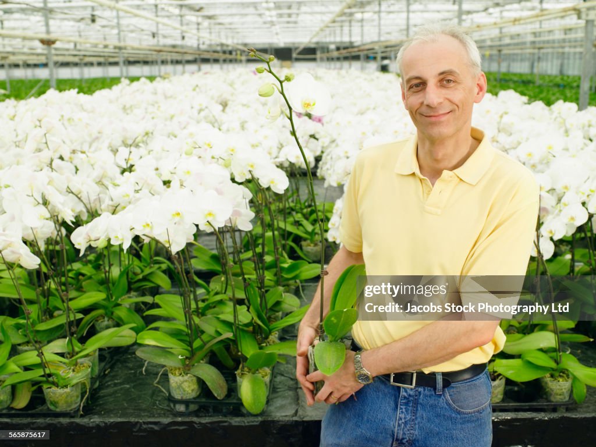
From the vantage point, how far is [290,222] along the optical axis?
11.1 ft

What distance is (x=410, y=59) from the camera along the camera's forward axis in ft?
4.48

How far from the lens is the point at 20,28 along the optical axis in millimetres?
20797

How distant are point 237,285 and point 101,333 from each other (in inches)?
22.8

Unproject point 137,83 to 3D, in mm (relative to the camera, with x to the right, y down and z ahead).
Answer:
(-2146, -1867, 7594)

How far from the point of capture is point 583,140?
254 centimetres

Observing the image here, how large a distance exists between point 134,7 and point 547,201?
50.1 feet

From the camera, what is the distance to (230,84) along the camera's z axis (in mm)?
8953

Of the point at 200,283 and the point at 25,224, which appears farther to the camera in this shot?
the point at 200,283

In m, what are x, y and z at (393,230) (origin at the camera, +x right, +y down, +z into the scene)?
(0.24, 0.02, 1.45)

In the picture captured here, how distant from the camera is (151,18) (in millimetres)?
8062

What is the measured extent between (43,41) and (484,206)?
19.8 feet

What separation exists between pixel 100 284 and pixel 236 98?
4250 millimetres

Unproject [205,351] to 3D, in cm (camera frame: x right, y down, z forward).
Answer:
(-31, 43, 194)

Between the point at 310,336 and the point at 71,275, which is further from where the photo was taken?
the point at 71,275

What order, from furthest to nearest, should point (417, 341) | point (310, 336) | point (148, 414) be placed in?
point (148, 414) → point (310, 336) → point (417, 341)

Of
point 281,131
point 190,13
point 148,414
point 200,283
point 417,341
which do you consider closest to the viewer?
point 417,341

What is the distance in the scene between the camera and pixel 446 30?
1.33 meters

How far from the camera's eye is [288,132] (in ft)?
10.7

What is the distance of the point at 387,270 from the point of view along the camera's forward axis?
58.2 inches

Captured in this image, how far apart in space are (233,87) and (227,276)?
20.7ft

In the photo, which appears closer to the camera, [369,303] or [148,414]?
[369,303]

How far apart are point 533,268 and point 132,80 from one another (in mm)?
16548
